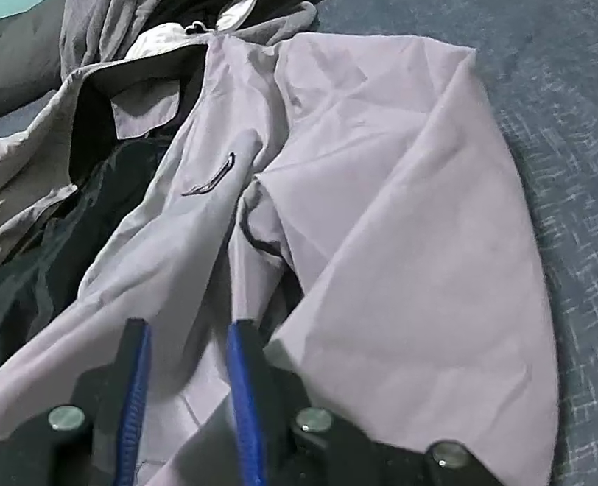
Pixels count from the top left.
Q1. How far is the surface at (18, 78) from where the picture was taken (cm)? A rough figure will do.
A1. Maybe 83 cm.

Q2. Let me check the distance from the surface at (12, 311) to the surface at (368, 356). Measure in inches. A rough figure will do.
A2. roughly 9 in

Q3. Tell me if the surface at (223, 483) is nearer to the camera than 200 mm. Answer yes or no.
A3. yes

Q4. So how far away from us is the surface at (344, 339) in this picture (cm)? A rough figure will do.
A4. I'd estimate 14 cm.

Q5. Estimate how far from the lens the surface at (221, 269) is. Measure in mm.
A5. Somewhere near 239 mm.

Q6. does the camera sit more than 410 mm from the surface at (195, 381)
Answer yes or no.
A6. no

